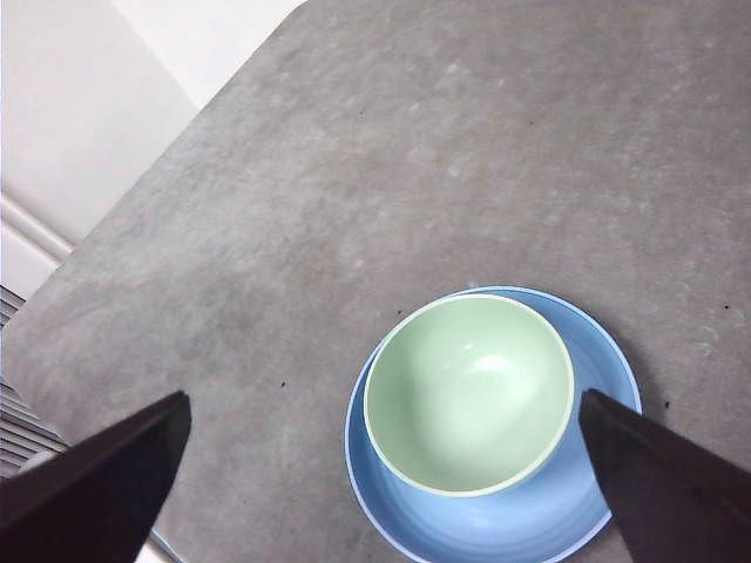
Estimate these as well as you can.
the bowl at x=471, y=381 left/right of gripper: Right
the plate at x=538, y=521 left/right of gripper: Right
TCP to the bowl along tool axis: 0.234 meters
wrist-cam vertical offset from the gripper axis to the plate: 0.183 meters down
lens-to-plate distance: 0.324 meters
